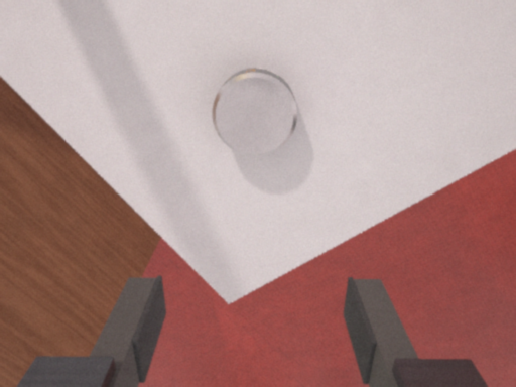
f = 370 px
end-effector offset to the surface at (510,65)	Right: 25.1 centimetres, up: 5.5 centimetres and forward: 27.5 centimetres
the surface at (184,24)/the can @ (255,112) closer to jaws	The can @ (255,112)
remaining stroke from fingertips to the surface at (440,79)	27.8 centimetres
